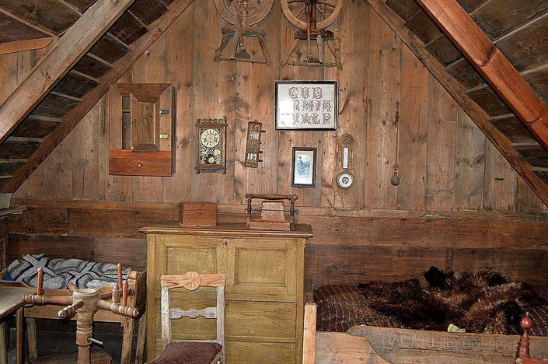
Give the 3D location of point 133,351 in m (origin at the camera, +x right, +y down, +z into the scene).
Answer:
(-1.07, 1.29, 3.53)

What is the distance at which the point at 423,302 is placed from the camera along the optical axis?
8.97 feet

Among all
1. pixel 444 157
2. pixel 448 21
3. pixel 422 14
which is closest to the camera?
pixel 448 21

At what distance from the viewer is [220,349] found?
2686mm

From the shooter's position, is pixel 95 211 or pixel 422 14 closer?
pixel 422 14

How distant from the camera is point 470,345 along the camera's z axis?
7.12ft

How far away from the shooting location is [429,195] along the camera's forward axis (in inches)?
137

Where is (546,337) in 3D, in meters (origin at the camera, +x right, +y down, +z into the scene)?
(1.27, 0.73, 2.17)

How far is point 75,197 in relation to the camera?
11.9 feet

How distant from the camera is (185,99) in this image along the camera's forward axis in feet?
11.5

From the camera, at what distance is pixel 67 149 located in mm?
3587

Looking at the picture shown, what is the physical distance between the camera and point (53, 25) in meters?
2.57

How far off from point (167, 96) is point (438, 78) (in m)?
1.99

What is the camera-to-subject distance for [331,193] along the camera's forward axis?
3.52 meters

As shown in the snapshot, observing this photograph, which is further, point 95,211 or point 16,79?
point 95,211

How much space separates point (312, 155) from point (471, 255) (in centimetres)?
141

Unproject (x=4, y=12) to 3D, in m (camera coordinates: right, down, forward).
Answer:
(-1.33, -0.84, 2.27)

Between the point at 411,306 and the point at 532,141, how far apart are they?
52.9 inches

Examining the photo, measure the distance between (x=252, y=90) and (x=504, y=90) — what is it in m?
1.76

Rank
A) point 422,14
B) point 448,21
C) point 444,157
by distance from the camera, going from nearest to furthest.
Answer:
1. point 448,21
2. point 422,14
3. point 444,157

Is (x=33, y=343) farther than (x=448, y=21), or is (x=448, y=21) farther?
(x=33, y=343)

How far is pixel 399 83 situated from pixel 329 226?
3.91ft

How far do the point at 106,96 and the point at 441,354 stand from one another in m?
2.88
